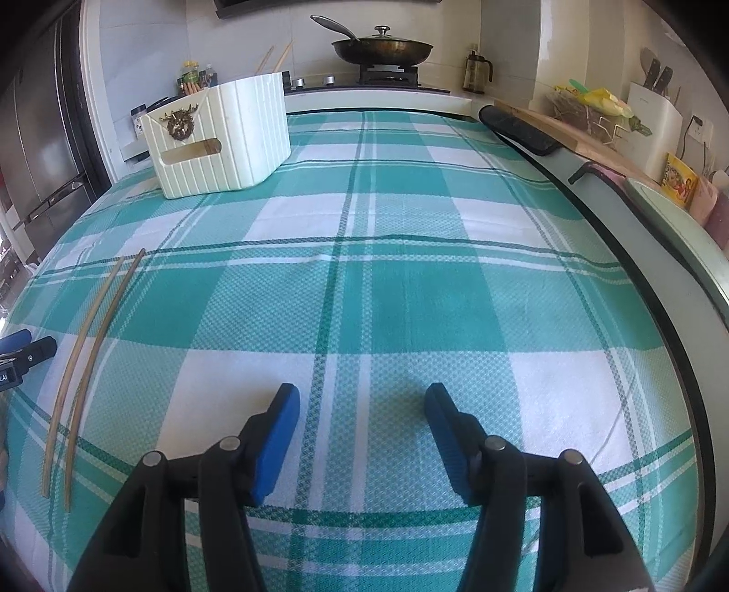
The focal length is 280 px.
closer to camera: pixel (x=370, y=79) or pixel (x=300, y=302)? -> pixel (x=300, y=302)
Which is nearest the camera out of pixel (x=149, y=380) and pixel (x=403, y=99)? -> pixel (x=149, y=380)
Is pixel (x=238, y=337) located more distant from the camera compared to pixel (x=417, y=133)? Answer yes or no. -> no
